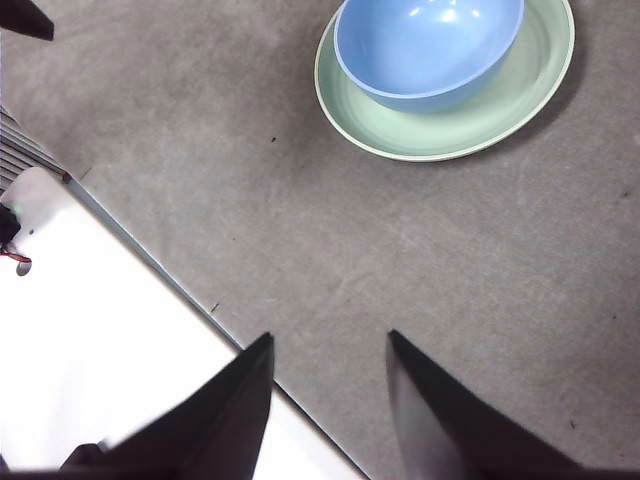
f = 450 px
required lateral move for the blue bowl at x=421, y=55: right
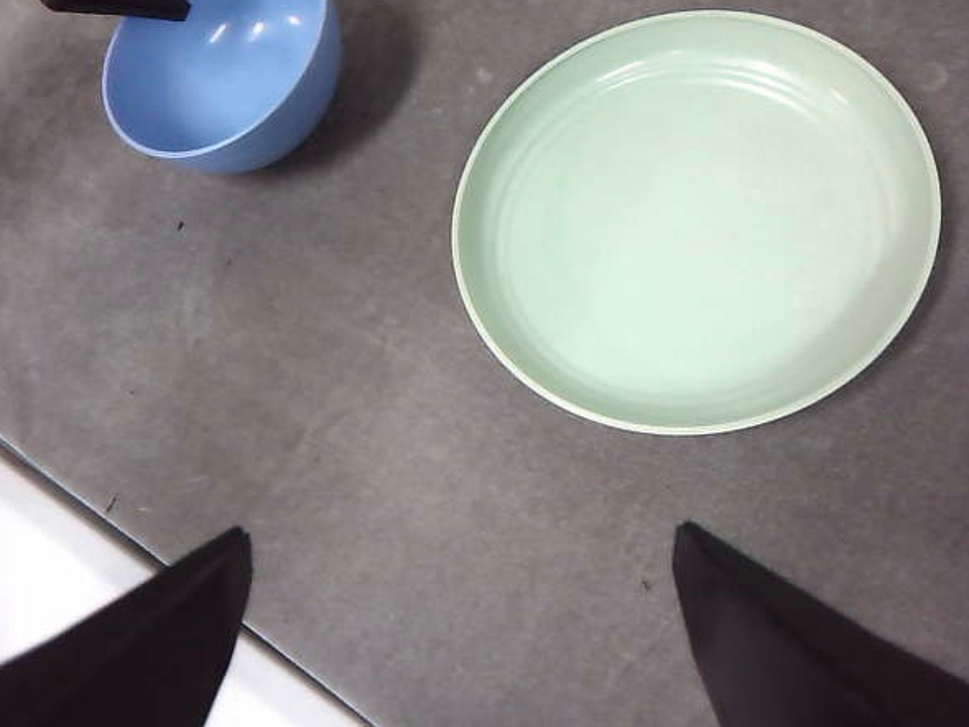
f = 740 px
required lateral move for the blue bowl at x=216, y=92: left
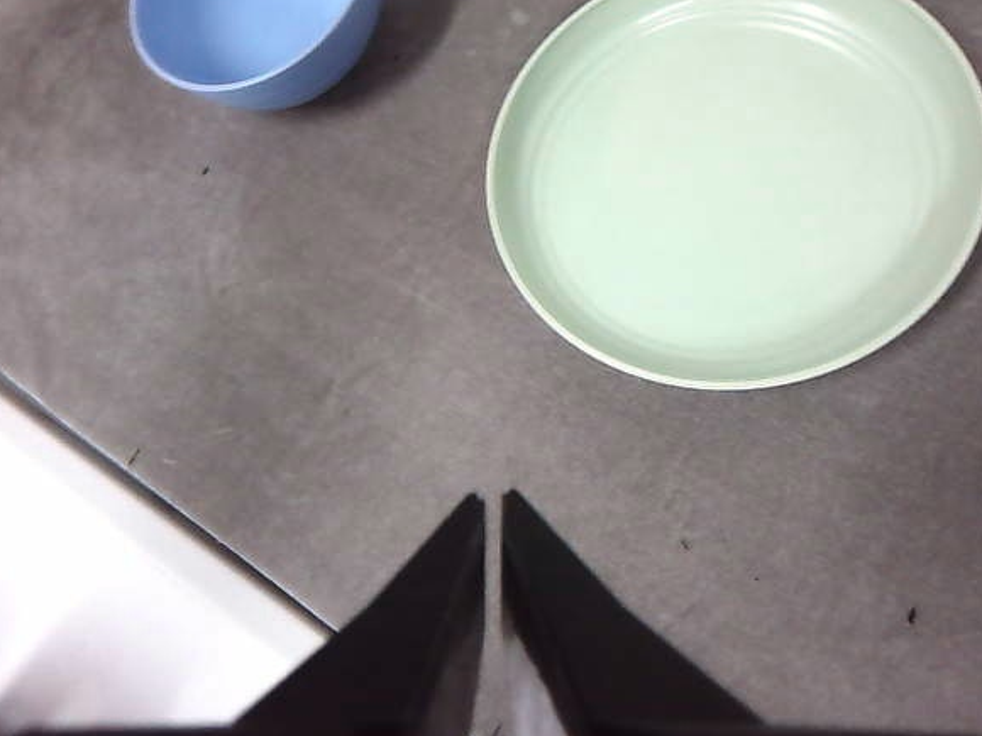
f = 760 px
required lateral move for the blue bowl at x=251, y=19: left
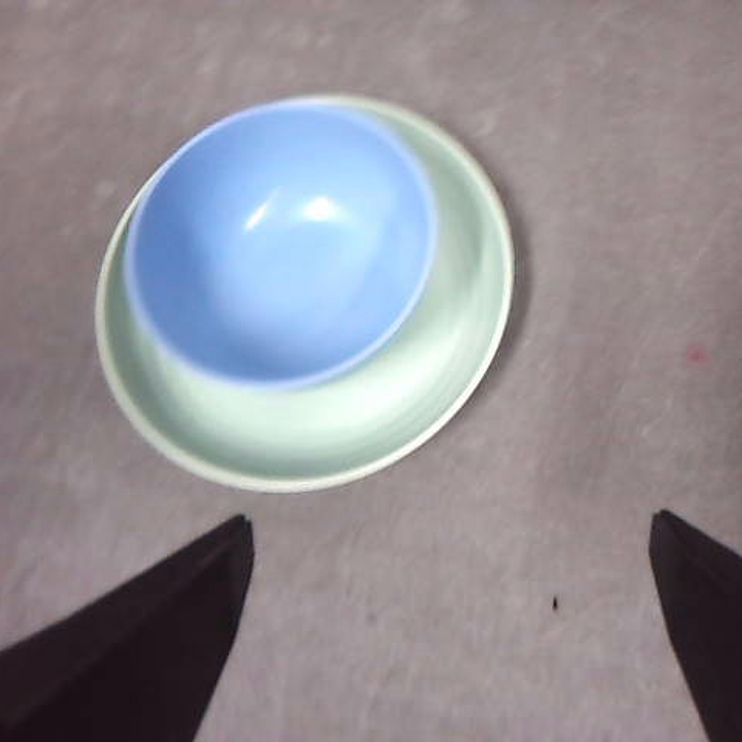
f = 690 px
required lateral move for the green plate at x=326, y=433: left
